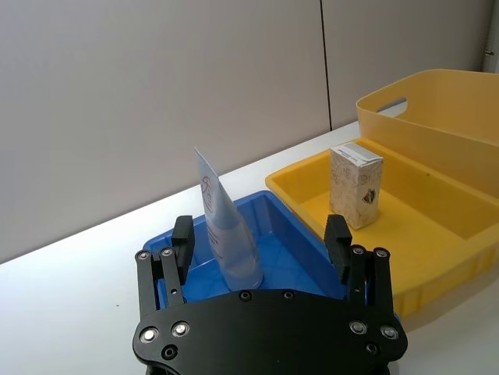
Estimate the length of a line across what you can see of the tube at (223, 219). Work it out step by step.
True size ≈ 3.2 cm
Edges: (207, 227), (239, 213)
Size in the image = √((239 - 207)² + (227 - 213)²) = 35 px
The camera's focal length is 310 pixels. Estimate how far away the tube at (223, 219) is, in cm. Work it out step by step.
Depth = focal length · true size / size in the image = 310 · 3.2 / 35 = 28.3 cm
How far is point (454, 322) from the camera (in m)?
0.277
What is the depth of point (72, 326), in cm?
35.1
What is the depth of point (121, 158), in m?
0.479
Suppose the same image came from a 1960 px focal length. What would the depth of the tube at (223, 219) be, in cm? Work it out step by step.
Depth = focal length · true size / size in the image = 1960 · 3.2 / 35 = 179.2 cm
